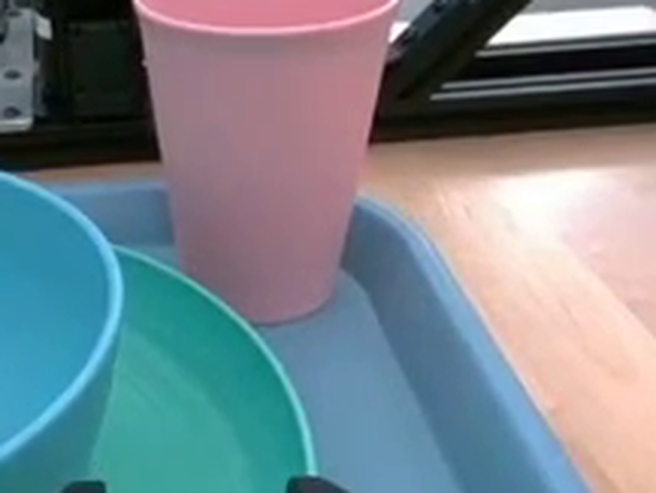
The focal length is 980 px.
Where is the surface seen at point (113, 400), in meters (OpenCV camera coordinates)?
(-0.063, 0.045, 0.281)

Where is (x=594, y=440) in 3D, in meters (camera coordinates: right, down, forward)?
(0.074, 0.057, 0.303)

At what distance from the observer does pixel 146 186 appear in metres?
0.387

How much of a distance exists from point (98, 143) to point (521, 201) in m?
0.183

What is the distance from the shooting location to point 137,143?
44.8 centimetres

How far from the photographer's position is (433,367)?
31.0cm

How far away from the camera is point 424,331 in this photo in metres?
0.322

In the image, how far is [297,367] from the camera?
32.1 centimetres

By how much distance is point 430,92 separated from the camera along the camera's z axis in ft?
1.597

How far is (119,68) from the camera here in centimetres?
44.9

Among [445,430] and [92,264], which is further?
[445,430]

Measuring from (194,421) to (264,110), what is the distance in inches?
3.71

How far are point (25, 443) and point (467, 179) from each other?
316 millimetres

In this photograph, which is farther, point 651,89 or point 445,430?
point 651,89

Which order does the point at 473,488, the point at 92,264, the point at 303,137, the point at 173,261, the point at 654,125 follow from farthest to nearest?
the point at 654,125 > the point at 173,261 > the point at 303,137 > the point at 473,488 > the point at 92,264

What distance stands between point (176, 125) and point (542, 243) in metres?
0.162

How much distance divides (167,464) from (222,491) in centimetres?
1.9

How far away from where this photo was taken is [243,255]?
0.328 m

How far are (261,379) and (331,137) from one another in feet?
0.280

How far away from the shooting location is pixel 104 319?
0.202 meters

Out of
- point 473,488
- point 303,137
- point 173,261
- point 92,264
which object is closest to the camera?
point 92,264

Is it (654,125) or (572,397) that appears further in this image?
(654,125)

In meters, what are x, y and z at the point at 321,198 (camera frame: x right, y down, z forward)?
(-0.004, -0.015, 0.325)
